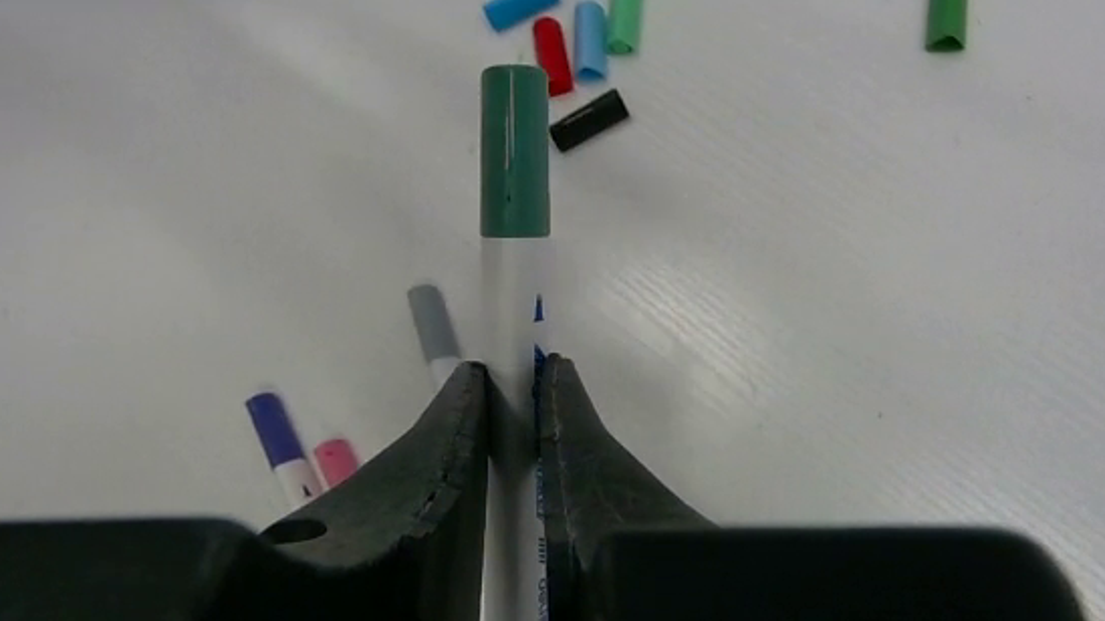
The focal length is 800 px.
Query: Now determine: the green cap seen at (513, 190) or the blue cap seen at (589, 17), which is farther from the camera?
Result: blue cap
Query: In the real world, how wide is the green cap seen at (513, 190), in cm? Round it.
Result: 1
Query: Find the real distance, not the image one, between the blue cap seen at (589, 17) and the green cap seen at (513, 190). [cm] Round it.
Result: 19
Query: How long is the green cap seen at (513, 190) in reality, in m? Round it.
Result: 0.03
